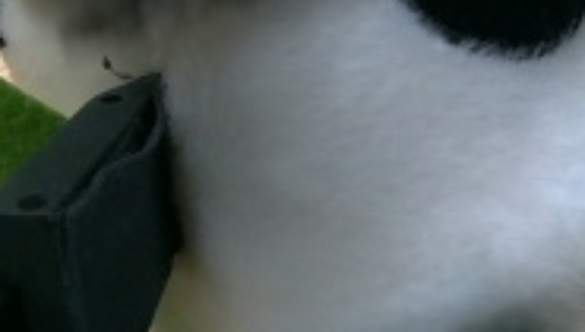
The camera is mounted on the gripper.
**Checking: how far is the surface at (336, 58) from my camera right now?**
3.3 inches

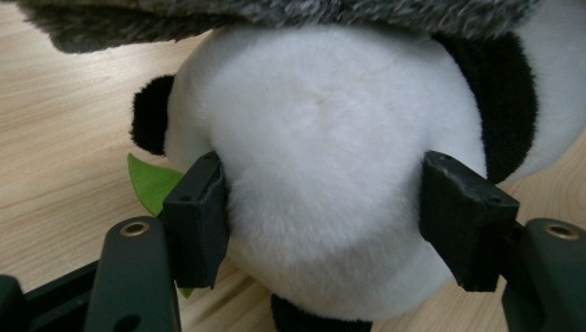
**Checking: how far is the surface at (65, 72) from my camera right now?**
7.6 inches

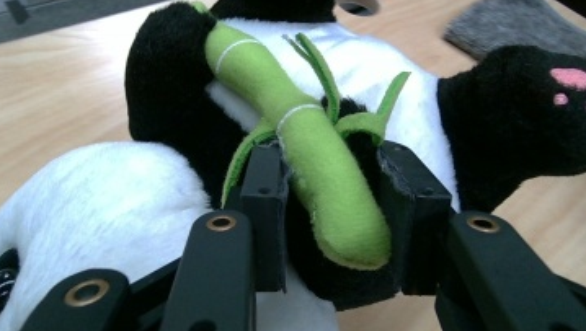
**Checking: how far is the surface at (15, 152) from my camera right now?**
9.1 inches

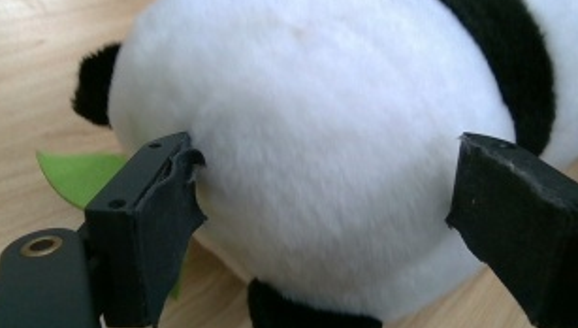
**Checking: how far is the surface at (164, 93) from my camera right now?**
4.7 inches

